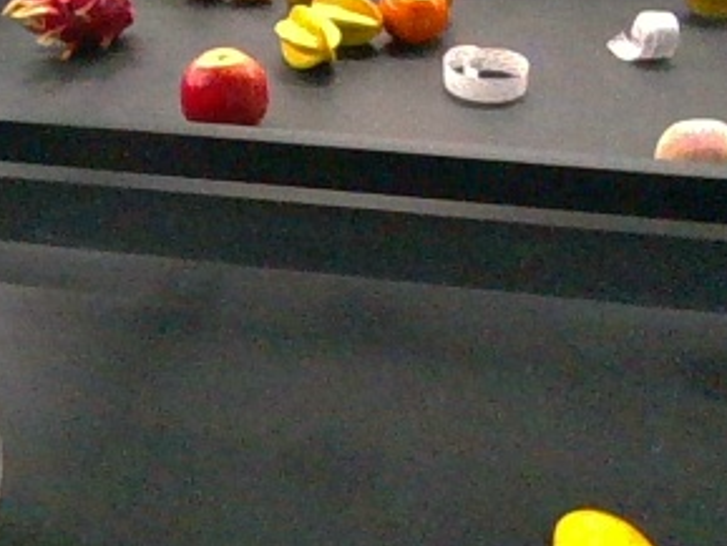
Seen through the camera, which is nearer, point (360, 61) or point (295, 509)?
point (295, 509)

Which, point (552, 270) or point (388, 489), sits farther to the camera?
point (552, 270)

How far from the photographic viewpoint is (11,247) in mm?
869

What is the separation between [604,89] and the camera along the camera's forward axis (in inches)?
45.25

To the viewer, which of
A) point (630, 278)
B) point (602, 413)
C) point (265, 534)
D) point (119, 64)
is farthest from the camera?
point (119, 64)

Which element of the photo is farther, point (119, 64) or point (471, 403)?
point (119, 64)

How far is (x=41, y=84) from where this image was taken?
113.3 cm

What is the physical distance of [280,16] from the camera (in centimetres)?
130.7

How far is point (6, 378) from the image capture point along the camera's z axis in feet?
2.411

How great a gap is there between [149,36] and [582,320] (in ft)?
2.326

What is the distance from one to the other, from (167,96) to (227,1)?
296 millimetres

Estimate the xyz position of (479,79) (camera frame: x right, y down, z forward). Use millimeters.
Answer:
(130, -219, 1126)

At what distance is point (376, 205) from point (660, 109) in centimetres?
44.7

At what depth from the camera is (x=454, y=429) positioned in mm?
711

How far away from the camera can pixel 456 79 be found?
1136 millimetres

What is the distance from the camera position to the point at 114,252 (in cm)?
86.9

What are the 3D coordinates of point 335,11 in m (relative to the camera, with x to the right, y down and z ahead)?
(-0.034, -0.323, 1.214)

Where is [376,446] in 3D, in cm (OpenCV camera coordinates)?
(0.8, 11.7, 69.5)

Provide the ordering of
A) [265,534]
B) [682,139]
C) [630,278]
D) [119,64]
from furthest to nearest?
[119,64] > [682,139] > [630,278] > [265,534]

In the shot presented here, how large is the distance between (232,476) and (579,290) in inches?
12.91

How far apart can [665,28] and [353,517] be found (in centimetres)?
79.7

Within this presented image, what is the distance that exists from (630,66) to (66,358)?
769 millimetres

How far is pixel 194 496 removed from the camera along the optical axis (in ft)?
2.145
